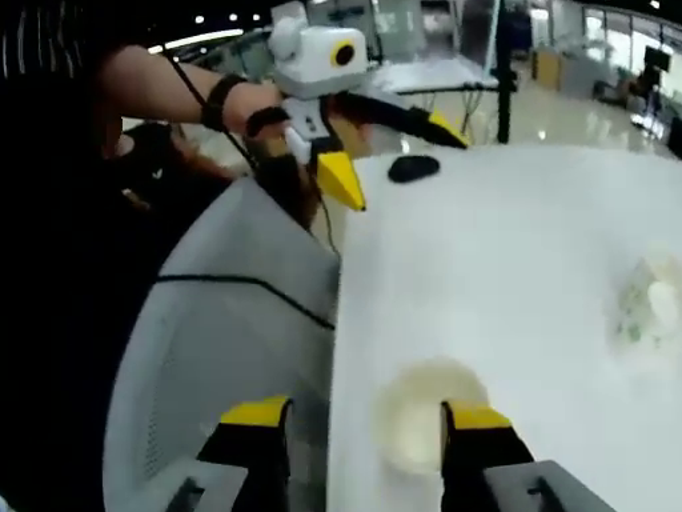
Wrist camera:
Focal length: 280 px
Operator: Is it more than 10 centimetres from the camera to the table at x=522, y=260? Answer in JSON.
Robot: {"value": true}
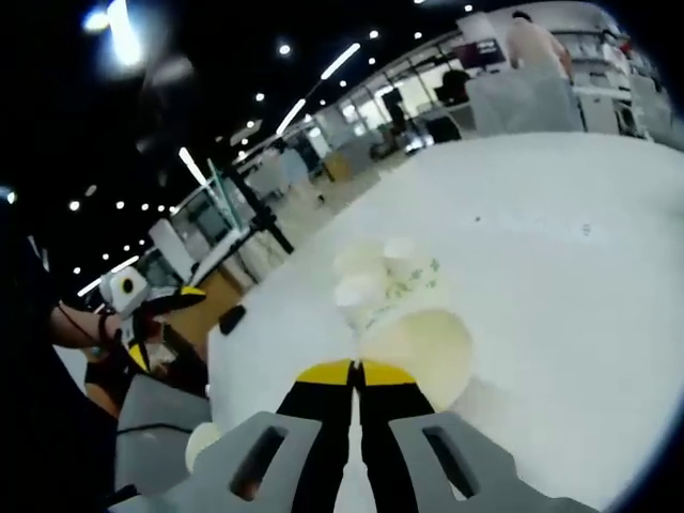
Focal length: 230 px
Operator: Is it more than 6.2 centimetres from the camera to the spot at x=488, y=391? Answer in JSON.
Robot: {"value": true}
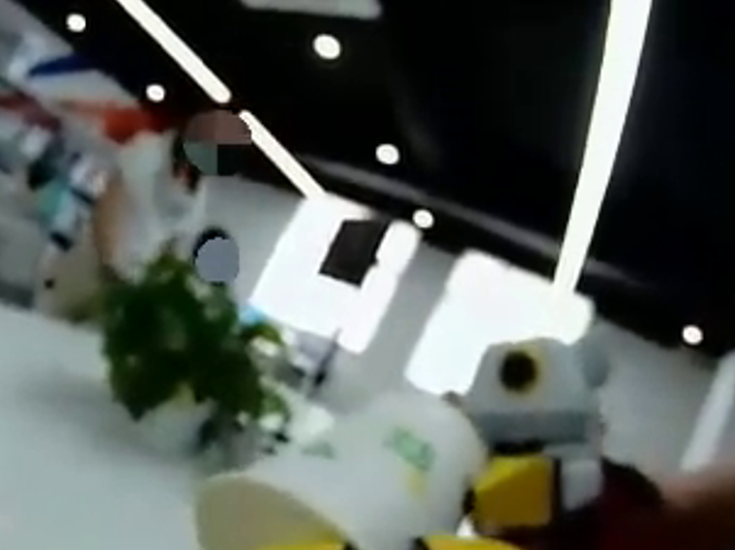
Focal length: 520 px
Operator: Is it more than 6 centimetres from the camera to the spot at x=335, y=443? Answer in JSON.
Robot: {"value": true}
